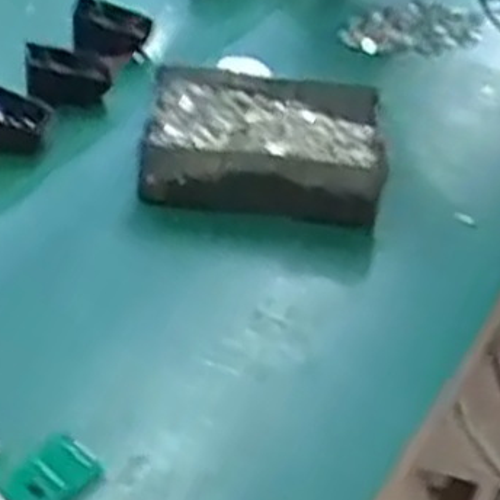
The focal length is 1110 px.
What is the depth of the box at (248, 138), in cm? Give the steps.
Edges: (142, 136), (388, 164)
Physical size ≈ 16.7 cm
Size in pixels = √((388 - 142)² + (164 - 136)²) = 248 px
Depth = focal length × physical size / size in pixels = 1110 × 16.7 / 248 = 74.7 cm
